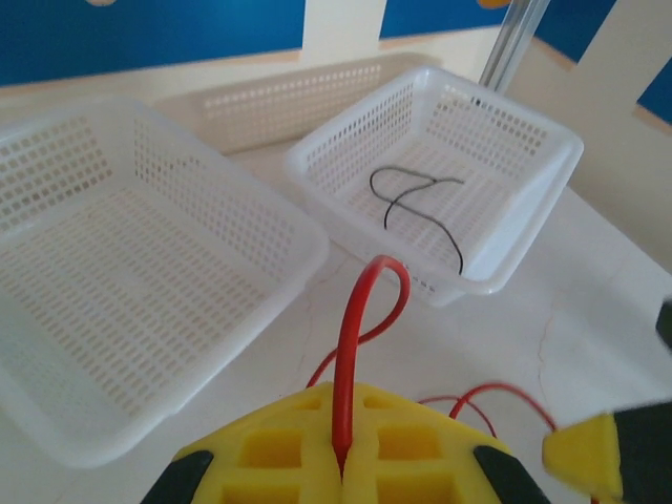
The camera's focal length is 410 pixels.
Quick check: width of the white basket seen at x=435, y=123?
10.4 inches.

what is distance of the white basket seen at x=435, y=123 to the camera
25.8 inches.

